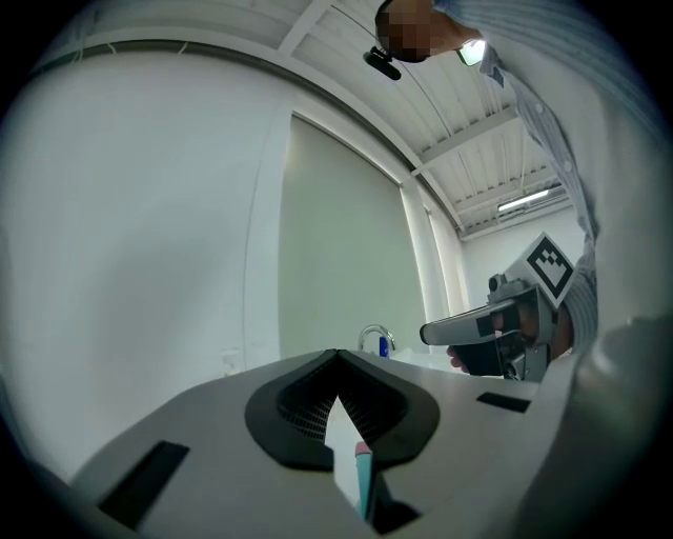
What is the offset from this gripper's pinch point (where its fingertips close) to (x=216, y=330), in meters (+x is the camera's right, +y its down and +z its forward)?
(-0.316, 0.097, 0.224)

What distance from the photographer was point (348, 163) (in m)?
1.199

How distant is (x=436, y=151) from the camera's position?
5.401 feet

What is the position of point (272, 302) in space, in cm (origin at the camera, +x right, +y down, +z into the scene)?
(-18.9, 9.3, 44.4)

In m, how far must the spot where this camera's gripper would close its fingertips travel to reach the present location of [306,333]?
0.610

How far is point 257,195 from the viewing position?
477mm

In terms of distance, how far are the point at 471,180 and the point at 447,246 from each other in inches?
55.77

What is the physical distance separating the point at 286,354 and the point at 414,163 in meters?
2.496

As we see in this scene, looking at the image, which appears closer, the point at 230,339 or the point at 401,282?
the point at 230,339

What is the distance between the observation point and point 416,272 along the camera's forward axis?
158.3 centimetres

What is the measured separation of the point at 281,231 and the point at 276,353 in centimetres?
50.9

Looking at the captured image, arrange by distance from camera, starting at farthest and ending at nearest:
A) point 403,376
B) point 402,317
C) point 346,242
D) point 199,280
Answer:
1. point 402,317
2. point 346,242
3. point 199,280
4. point 403,376

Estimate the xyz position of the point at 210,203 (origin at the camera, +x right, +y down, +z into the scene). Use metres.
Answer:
(-0.375, -0.201, 0.378)

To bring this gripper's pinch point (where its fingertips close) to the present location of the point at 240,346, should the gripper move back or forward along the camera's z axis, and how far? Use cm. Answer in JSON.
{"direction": "forward", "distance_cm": 25.0}

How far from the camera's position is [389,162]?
161.2 cm

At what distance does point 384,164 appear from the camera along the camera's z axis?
1637 millimetres

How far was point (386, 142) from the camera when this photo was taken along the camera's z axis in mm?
1611

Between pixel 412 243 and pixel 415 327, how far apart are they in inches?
35.62

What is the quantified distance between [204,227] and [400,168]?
2124mm

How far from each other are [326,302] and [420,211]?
175.1 centimetres

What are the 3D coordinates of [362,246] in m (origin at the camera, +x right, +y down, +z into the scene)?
(0.170, -0.164, 1.048)

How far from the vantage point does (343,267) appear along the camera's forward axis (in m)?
0.891

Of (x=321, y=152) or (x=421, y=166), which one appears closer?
(x=321, y=152)

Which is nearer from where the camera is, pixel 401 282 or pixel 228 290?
pixel 228 290

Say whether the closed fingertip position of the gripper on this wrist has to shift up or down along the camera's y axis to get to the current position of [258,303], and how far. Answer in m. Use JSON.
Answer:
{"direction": "down", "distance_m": 0.039}

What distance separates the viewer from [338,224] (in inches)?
37.01

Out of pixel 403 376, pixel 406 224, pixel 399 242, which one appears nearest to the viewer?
pixel 403 376
